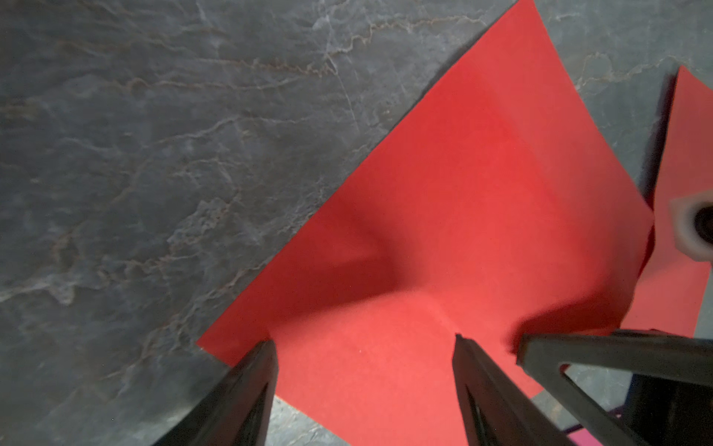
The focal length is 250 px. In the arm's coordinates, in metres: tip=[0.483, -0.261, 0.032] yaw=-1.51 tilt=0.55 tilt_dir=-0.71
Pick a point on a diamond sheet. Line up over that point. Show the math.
Diamond sheet: pixel (444, 216)
Spot straight below the gripper: (348, 339)
Error right in the image ~ 0.048 m
Error up in the image ~ 0.048 m
Image right, in the arm's axes = (cos(yaw), sin(yaw)) = (cos(-1.51), sin(-1.51)) = (0.061, -0.998)
Image up, in the arm's axes = (-sin(yaw), cos(yaw)) = (0.998, 0.061)
Move = error right * image right + error up * image up = 0.048 * (0.061, -0.998) + 0.048 * (0.998, 0.061) = (0.051, -0.045) m
Goal = tip + move = (0.483, -0.261) + (0.051, -0.045) = (0.534, -0.306) m
Length of the move = sqrt(0.051**2 + (-0.045)**2) = 0.068 m
Already lined up (within 0.02 m)? 0.068 >= 0.02, so no
